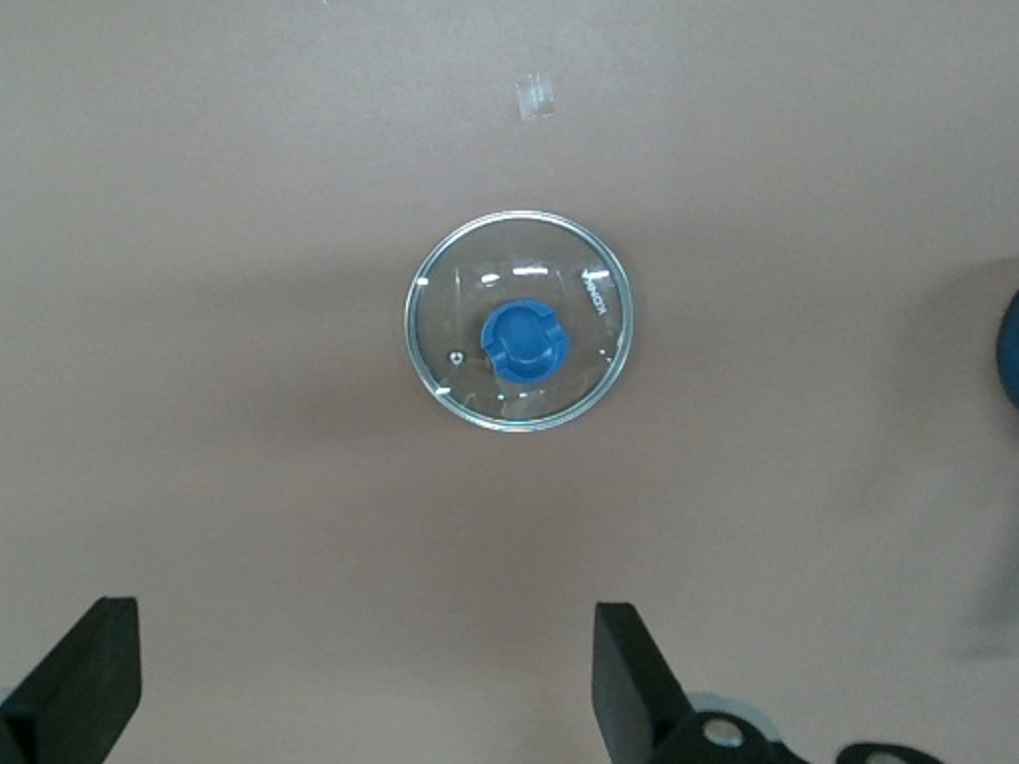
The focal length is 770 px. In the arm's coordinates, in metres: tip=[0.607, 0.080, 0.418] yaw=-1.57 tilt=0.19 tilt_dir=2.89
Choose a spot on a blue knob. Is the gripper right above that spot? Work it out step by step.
Blue knob: at (524, 337)
Spot straight below the gripper: (431, 252)
Error right in the picture ≈ 0.066 m
Error up in the picture ≈ -0.052 m
Picture right, in the arm's axes = (cos(yaw), sin(yaw)) = (cos(-1.57), sin(-1.57)) = (0.001, -1.000)
Picture up, in the arm's axes = (-sin(yaw), cos(yaw)) = (1.000, 0.001)
Move = error right * picture right + error up * picture up = 0.066 * (0.001, -1.000) + (-0.052) * (1.000, 0.001) = (-0.052, -0.066) m
New position = tip + move = (0.607, 0.080) + (-0.052, -0.066) = (0.555, 0.014) m
Distance to move = sqrt((-0.052)^2 + (-0.066)^2) = 0.084 m
Lined up (within 0.02 m)? 0.084 >= 0.02, so no
